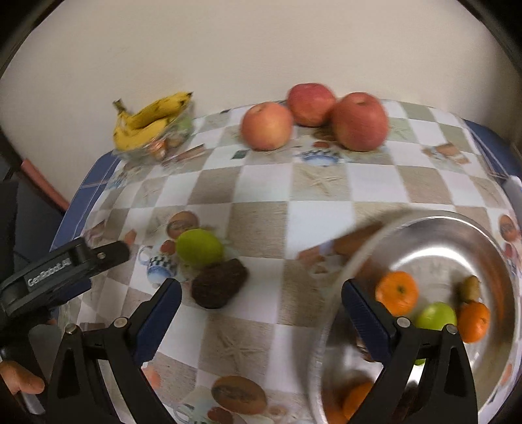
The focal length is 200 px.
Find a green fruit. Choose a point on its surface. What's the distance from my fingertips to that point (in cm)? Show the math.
Where the fingertips would meet: at (261, 279), depth ≈ 12.9 cm
Green fruit: at (198, 248), depth ≈ 17.4 cm
Ahead = object depth − fingertip depth = 17.4 − 12.9 = 4.5 cm
Right of the fingertips ≈ -5.7 cm
Down from the fingertips ≈ -1.5 cm
Distance = √(ahead² + right² + down²) = √(4.5² + (-5.7)² + (-1.5)²) = 7.4 cm
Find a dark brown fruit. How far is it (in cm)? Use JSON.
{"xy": [218, 283], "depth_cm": 15.5}
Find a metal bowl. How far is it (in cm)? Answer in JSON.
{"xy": [412, 245], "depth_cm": 13.8}
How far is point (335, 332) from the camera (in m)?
0.12
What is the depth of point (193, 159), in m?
0.30
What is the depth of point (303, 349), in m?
0.14
